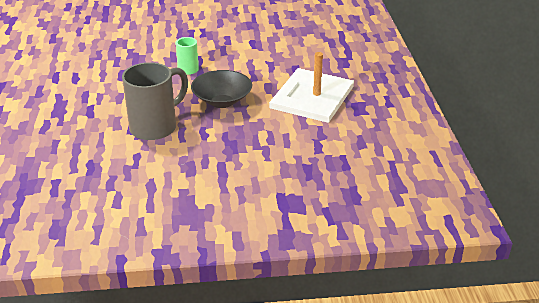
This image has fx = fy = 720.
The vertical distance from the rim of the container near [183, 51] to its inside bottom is 46 millimetres.
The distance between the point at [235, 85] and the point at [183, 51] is 106 millimetres.
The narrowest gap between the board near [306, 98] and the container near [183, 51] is 152 millimetres.
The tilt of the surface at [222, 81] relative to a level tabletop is 45 deg.
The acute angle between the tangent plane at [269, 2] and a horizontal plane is 0 deg.
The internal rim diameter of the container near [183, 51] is 27 millimetres.
